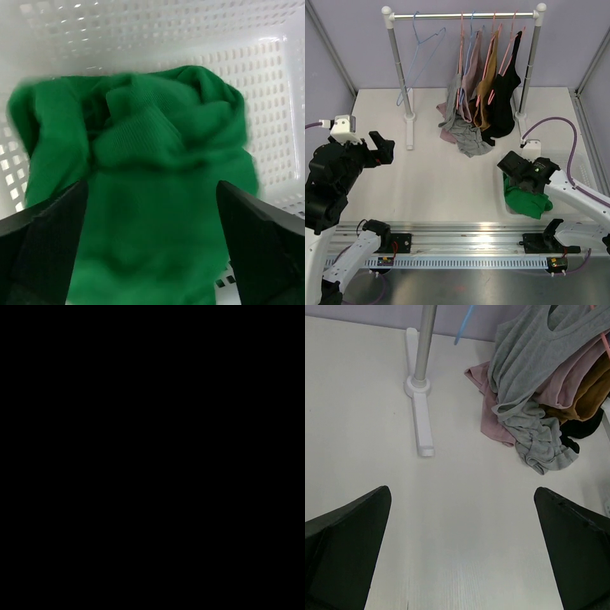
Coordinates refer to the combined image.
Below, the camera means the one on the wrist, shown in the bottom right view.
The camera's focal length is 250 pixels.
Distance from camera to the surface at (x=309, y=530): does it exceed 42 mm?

Yep

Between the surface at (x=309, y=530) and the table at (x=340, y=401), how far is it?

537 mm

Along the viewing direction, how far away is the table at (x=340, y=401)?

554 mm

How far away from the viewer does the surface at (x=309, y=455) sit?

491 mm

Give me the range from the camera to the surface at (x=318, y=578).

77 mm

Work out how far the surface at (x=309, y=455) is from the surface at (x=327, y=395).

146 mm

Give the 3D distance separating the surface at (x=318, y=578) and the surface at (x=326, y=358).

640 mm

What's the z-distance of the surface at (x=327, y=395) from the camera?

553 mm

